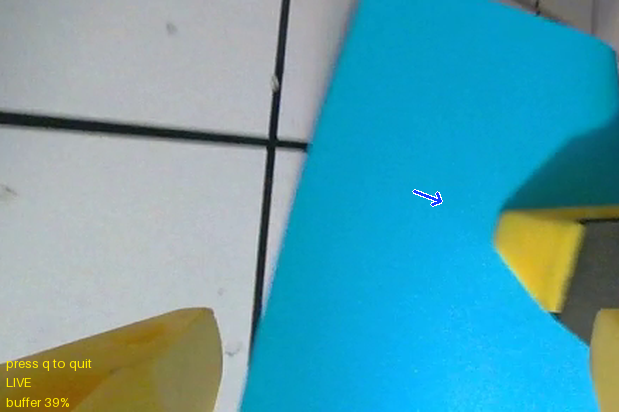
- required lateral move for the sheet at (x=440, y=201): right
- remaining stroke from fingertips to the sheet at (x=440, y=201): 0.109m
